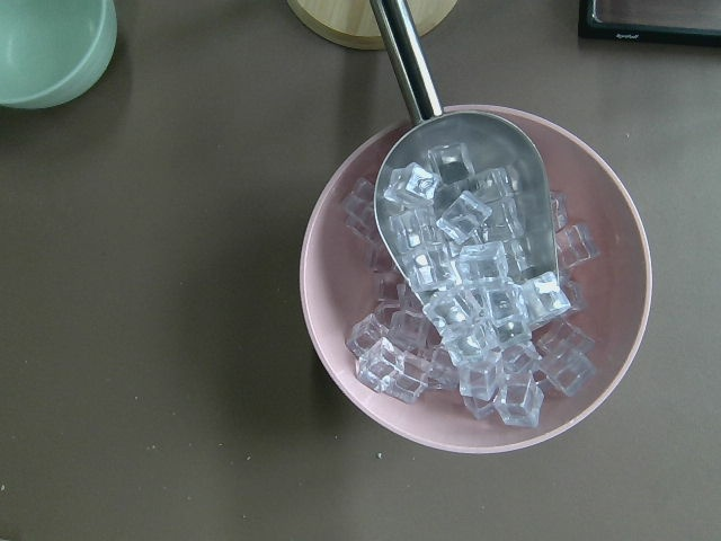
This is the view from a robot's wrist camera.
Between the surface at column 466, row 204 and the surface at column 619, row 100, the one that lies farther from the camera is the surface at column 619, row 100.
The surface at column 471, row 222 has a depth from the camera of 29.8 centimeters.
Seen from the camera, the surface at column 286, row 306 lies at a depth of 39.6 centimeters.
